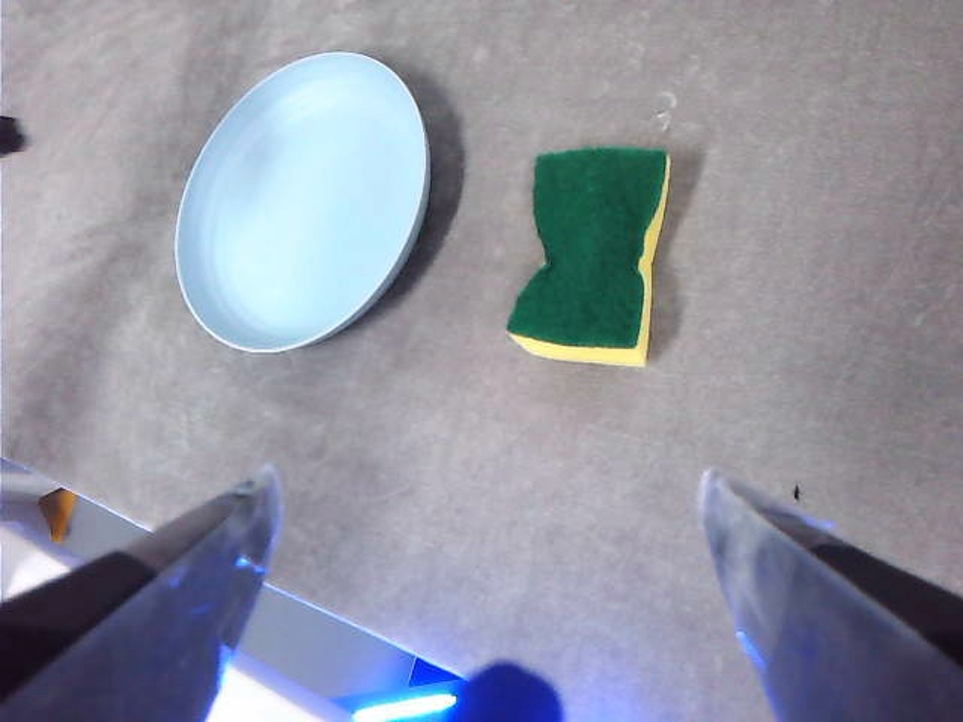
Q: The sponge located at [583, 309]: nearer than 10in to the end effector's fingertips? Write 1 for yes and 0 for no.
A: 1
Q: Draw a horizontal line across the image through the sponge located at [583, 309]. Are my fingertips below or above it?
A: below
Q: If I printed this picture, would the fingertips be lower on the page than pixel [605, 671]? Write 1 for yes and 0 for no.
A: 0
